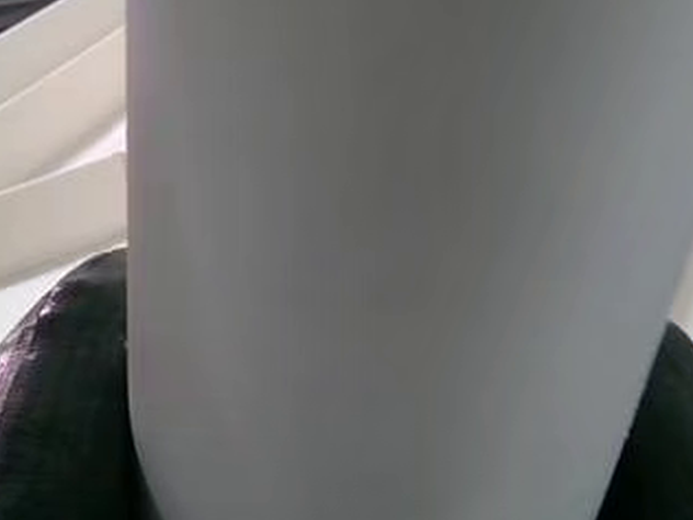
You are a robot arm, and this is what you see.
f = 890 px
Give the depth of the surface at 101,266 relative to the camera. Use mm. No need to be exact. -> 76 millimetres
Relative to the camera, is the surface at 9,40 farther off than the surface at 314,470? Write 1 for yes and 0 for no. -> 1
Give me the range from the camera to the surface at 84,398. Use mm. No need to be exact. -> 63 millimetres
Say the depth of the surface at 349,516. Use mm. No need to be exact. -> 57 millimetres
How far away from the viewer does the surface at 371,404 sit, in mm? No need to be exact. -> 55 millimetres
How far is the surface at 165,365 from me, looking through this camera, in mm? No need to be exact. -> 59 millimetres
